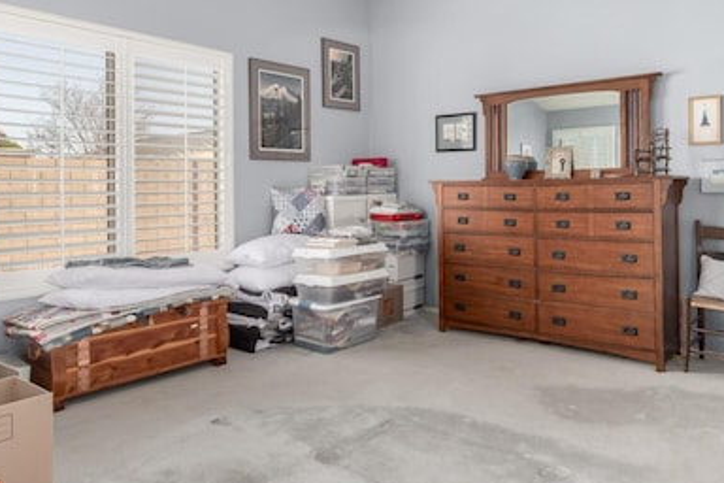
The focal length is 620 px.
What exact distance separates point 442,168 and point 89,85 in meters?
2.93

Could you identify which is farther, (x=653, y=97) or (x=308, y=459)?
(x=653, y=97)

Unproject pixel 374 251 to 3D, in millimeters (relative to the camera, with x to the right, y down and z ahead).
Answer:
(101, 70, 4819)

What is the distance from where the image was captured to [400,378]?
3.90m

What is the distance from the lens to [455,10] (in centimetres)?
538

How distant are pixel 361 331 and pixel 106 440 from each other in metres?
2.04

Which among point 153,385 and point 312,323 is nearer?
point 153,385

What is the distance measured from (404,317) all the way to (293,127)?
77.4 inches

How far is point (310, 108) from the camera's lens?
5.70 metres

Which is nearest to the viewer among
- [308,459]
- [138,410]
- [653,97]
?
[308,459]

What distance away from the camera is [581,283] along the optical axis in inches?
165

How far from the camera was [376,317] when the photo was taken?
4.93 metres

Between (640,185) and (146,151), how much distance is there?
3510 millimetres

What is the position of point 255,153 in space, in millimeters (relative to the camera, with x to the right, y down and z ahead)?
(-901, -758, 5333)

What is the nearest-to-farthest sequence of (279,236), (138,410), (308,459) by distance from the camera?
(308,459), (138,410), (279,236)

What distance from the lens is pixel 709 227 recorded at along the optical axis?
4.08 m

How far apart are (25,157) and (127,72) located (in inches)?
36.9

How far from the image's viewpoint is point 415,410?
3363 millimetres

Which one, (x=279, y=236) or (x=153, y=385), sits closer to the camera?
(x=153, y=385)

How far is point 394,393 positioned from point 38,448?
6.16 ft

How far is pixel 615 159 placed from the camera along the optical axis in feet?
14.5

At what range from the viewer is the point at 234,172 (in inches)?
205

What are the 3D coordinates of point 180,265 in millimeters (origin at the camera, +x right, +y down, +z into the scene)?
(-1200, 145, 4246)
